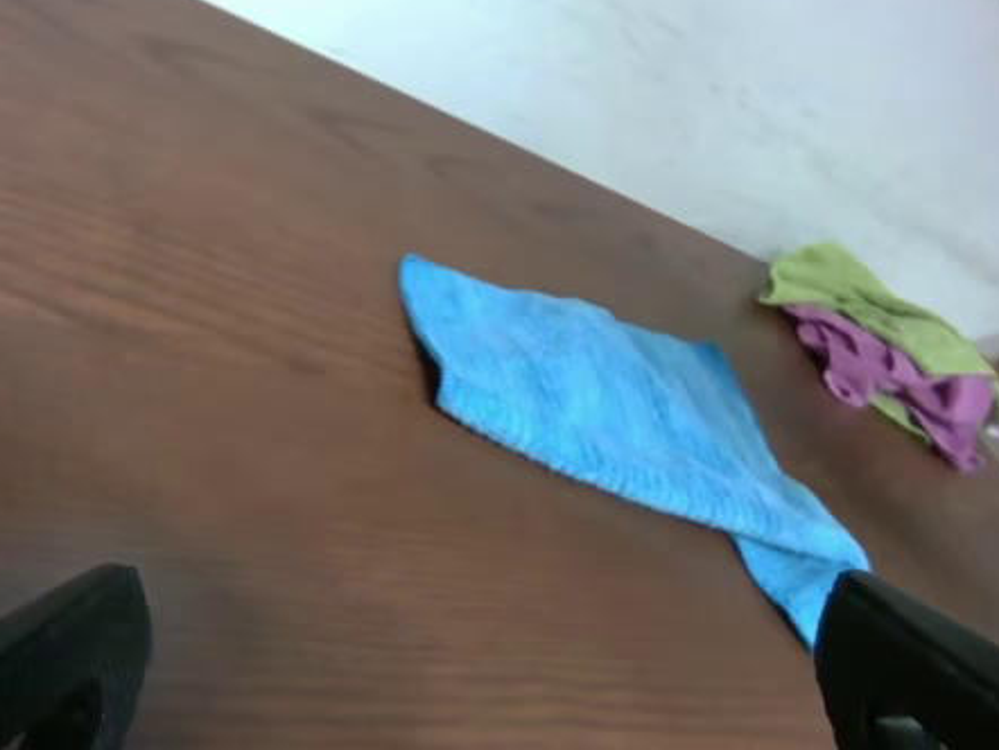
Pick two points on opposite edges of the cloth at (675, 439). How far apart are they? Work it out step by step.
Physical span ≈ 33.4 cm
Endpoints: (403, 267), (867, 561)
Apparent span = √((867 - 403)² + (561 - 267)²) = 549 px
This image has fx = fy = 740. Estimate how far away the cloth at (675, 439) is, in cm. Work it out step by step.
Distance = focal length × physical span / apparent span = 740 × 33.4 / 549 = 45.0 cm
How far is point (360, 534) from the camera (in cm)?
29.4
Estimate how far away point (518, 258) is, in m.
0.537
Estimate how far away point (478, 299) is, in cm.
45.0
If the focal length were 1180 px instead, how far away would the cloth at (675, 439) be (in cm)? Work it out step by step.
Distance = focal length × physical span / apparent span = 1180 × 33.4 / 549 = 71.8 cm
